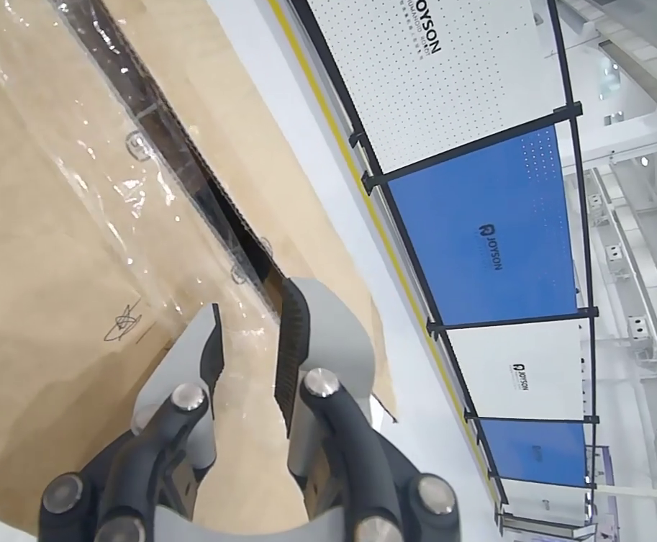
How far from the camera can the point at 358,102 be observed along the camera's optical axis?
7.532ft

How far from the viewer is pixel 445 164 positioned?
2421 millimetres

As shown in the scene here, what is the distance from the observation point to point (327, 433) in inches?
2.94

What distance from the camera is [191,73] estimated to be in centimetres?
14.5

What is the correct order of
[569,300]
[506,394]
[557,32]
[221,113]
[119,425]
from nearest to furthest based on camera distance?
[119,425] → [221,113] → [557,32] → [569,300] → [506,394]

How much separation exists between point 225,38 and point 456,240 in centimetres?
275.3

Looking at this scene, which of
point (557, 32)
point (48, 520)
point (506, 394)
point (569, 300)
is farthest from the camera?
point (506, 394)

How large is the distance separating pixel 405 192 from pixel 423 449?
6.303 ft

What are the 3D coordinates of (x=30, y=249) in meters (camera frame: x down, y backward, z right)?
(-0.006, -0.090, -0.090)

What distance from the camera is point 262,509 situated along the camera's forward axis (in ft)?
0.518

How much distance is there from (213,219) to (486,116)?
2.406 metres

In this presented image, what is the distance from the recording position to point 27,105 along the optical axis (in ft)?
0.298

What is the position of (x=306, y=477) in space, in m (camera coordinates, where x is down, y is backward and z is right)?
(0.052, -0.084, -0.006)

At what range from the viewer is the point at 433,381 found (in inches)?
126.45

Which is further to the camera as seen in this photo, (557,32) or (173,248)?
(557,32)

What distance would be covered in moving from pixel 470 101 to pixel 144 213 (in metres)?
2.399

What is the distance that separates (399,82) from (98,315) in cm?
239.2

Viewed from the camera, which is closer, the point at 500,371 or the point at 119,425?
the point at 119,425

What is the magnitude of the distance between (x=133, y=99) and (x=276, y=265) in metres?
0.087

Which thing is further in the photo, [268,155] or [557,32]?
[557,32]

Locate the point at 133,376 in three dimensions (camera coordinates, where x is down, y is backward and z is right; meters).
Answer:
(0.039, -0.114, -0.071)

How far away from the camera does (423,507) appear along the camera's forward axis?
0.215 ft

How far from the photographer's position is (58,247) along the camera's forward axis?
0.096 metres
